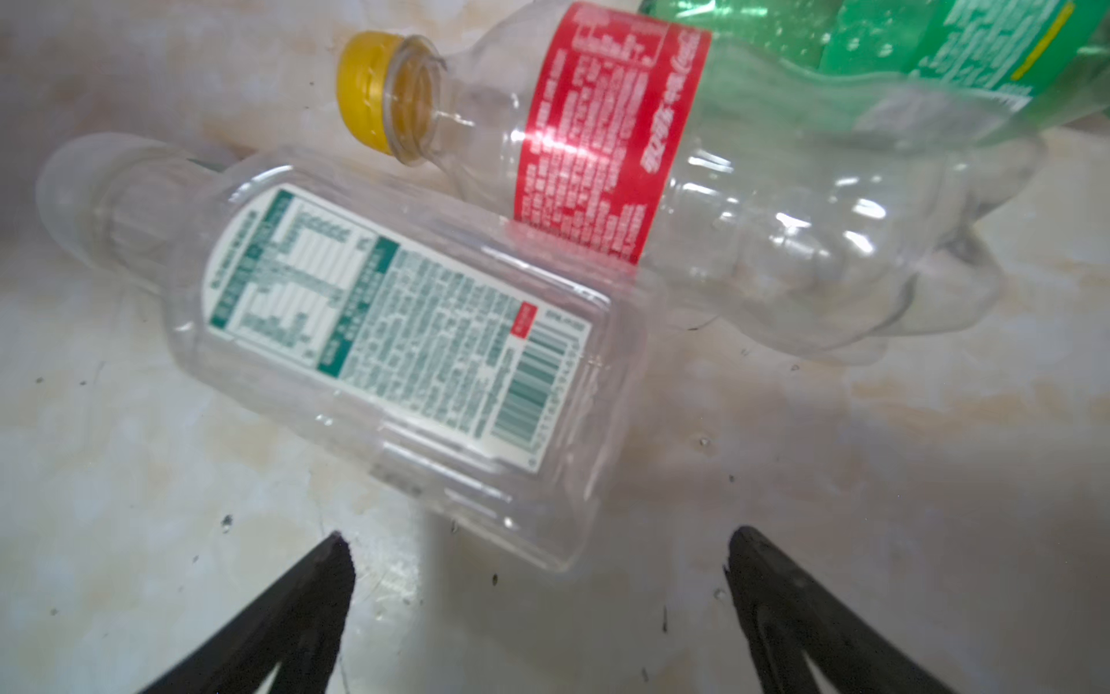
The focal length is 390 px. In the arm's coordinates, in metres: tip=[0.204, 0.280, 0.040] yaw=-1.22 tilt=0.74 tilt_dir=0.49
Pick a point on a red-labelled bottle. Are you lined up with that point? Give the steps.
Red-labelled bottle: at (600, 151)
Where the gripper would land if lowered vertically: (545, 529)
Error right in the image ≈ 0.018 m
Error up in the image ≈ 0.079 m
Image right, in the arm's axes = (cos(yaw), sin(yaw)) = (cos(-1.22), sin(-1.22)) = (0.344, -0.939)
Image up, in the arm's axes = (-sin(yaw), cos(yaw)) = (0.939, 0.344)
Move = error right × image right + error up × image up = 0.018 × (0.344, -0.939) + 0.079 × (0.939, 0.344) = (0.080, 0.010) m
New position = tip + move = (0.204, 0.280) + (0.080, 0.010) = (0.284, 0.290) m
Length of the move = √(0.080² + 0.010²) = 0.081 m
Lined up (within 0.02 m)? 0.081 ≥ 0.02, so no
